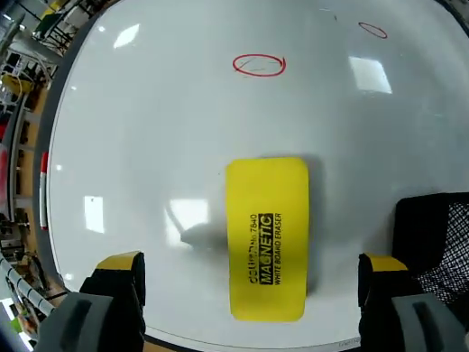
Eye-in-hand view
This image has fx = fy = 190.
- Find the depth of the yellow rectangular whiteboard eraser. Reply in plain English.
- From the viewpoint of this photo, the yellow rectangular whiteboard eraser is 10.9 centimeters away.
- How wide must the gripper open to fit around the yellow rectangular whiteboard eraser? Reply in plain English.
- The span of the yellow rectangular whiteboard eraser from edge to edge is 4.7 centimeters.
